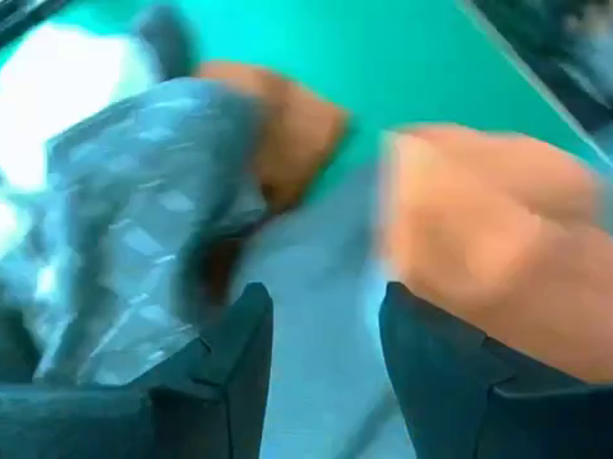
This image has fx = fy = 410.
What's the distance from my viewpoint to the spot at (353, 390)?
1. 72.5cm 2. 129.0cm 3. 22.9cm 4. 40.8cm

3

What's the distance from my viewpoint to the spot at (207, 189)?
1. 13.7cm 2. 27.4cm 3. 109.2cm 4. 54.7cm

2

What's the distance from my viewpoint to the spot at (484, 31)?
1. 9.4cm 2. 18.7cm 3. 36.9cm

3

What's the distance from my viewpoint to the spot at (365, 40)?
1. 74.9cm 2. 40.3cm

2

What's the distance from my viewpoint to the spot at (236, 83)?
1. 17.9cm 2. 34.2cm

2

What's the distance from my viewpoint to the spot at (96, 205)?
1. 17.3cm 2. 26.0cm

2

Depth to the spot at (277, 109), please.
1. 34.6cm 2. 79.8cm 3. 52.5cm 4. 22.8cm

1

